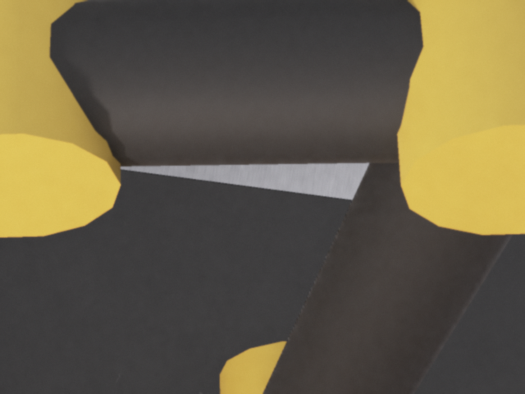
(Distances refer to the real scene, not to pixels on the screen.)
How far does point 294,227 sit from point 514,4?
0.660m

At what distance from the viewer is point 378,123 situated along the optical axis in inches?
38.89

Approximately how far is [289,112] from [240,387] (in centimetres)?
44.5

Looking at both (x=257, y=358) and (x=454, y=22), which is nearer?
(x=454, y=22)

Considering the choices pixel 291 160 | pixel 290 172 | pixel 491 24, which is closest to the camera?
pixel 491 24

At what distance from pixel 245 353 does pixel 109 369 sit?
172mm

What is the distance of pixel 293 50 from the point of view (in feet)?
3.253

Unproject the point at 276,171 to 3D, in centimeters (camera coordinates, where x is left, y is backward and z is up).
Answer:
(-1.6, -251.6, 3.0)

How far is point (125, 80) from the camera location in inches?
39.83

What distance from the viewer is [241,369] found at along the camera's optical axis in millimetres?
1415

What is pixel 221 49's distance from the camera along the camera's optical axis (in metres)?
1.001

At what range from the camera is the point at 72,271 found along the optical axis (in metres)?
1.592

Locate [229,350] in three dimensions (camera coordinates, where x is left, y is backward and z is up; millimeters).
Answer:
(24, -1562, -109)

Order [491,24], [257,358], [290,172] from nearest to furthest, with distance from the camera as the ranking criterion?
[491,24], [257,358], [290,172]

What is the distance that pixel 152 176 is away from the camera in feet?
5.341

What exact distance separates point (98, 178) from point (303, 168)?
1486 millimetres

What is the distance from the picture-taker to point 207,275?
1590 mm

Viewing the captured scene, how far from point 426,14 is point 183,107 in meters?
0.120

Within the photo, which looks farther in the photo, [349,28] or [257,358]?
[257,358]

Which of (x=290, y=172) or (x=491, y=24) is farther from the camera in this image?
(x=290, y=172)

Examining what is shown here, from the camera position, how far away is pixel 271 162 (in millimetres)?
1029

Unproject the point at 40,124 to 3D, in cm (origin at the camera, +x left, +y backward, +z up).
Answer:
(10.2, -100.3, 3.3)

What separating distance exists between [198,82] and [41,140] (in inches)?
3.03
